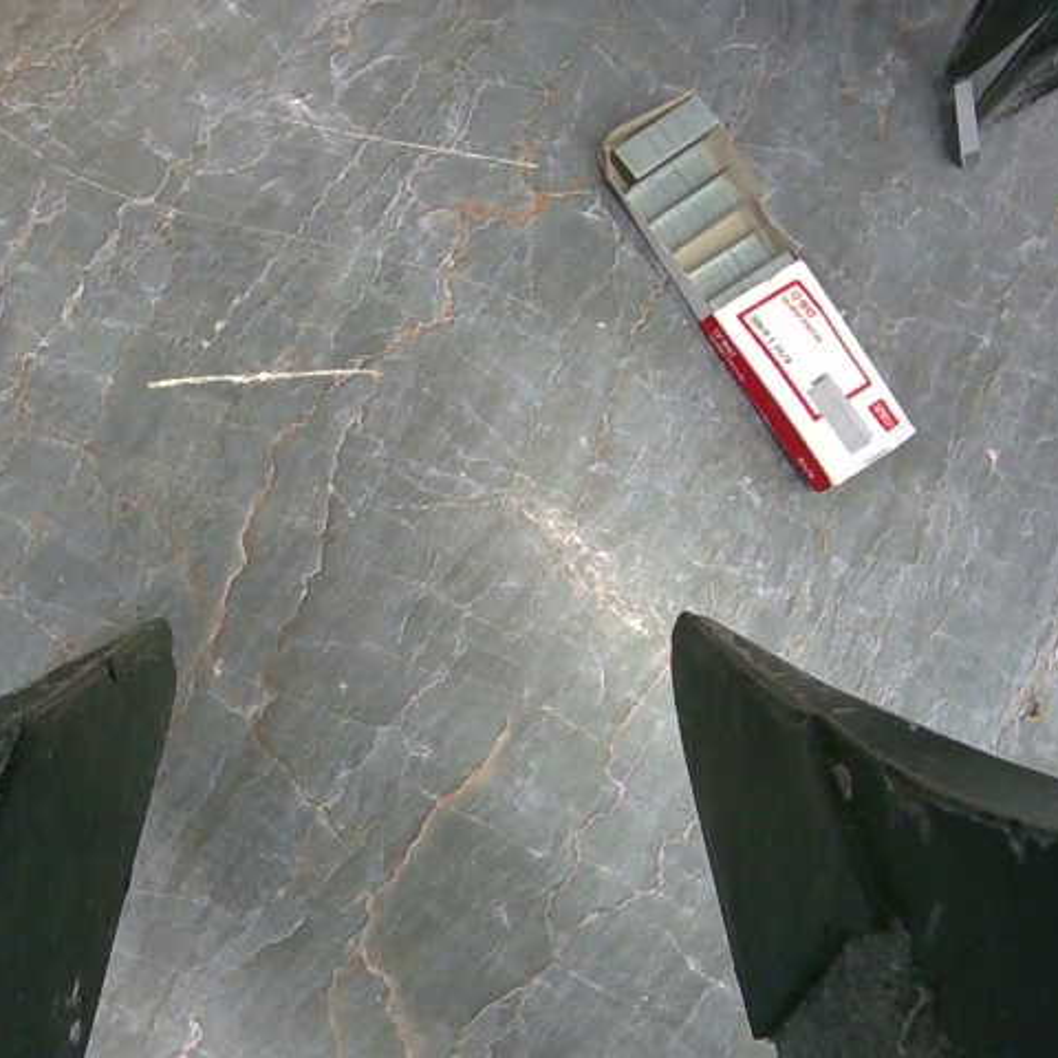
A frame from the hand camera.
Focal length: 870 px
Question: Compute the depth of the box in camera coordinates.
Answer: 290 millimeters

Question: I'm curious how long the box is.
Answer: 135 millimeters

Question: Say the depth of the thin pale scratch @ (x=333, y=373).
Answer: 269 millimeters

